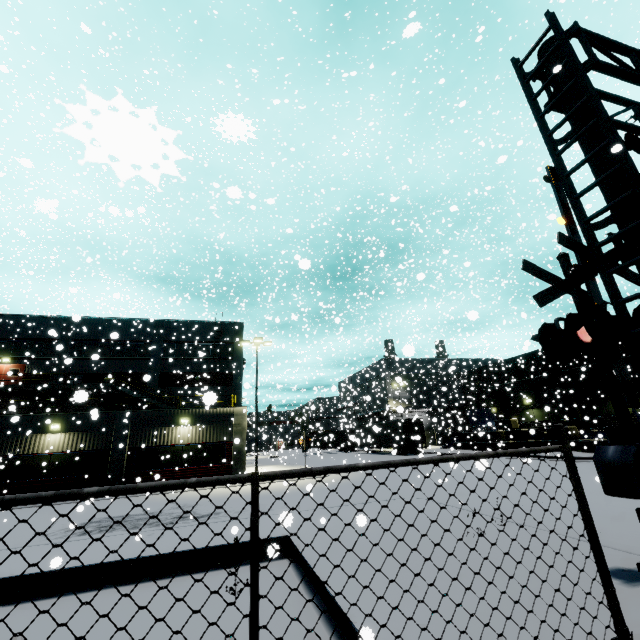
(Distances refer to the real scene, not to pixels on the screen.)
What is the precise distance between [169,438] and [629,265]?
2573cm

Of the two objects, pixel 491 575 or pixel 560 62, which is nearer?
pixel 491 575

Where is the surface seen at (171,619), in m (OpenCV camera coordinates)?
(-2.42, 4.88, 5.21)

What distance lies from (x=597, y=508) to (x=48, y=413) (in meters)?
28.9

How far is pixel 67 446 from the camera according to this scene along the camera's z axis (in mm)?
21328

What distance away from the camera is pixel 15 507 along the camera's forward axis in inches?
661

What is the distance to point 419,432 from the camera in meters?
38.6

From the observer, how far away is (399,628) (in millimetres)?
3689

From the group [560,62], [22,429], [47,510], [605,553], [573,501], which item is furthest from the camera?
[22,429]

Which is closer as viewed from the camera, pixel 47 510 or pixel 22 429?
pixel 47 510

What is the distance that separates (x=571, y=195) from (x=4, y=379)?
131 ft

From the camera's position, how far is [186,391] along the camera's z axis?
104 feet

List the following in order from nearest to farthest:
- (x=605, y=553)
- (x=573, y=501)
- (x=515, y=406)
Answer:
(x=605, y=553), (x=573, y=501), (x=515, y=406)

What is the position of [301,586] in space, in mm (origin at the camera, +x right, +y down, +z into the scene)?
(-350, 5049, 6062)

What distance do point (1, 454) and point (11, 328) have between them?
14833 millimetres

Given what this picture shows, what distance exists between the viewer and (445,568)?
5.23 metres

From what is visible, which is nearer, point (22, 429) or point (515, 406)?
point (22, 429)

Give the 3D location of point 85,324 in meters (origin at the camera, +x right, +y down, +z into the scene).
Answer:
(-23.08, 0.44, 31.50)

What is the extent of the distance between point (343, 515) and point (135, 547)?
536 cm

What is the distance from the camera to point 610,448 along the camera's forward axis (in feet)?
16.2

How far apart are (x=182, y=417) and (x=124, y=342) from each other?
1327 centimetres

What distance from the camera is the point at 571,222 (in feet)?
22.0

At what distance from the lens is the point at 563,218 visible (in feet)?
22.1
